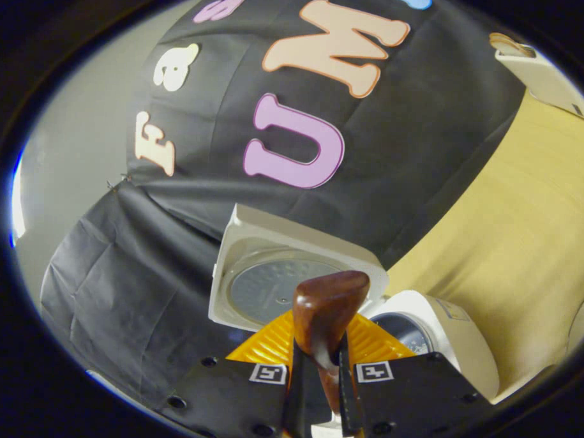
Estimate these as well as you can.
How far away from the viewer does pixel <426, 283> sit in millimeters? Digits only. -> 391
Can you tell how far pixel <436, 221> is from the camera in millimeters? Digits only. -> 545
What is the distance between pixel <380, 79> and pixel <426, 283>, measured point to point in millimeters? Digits only. -> 590
Is pixel <490, 216> or pixel <156, 225> the nearer one? -> pixel <490, 216>
